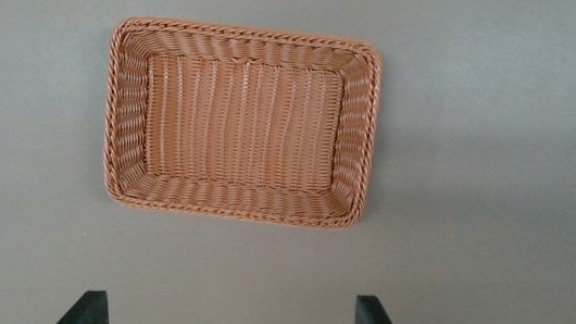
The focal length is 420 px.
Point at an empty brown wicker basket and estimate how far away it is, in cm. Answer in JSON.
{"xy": [246, 34], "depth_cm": 52.6}
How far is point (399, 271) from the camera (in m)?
0.62
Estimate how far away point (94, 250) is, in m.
0.62
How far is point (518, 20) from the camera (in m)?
0.57
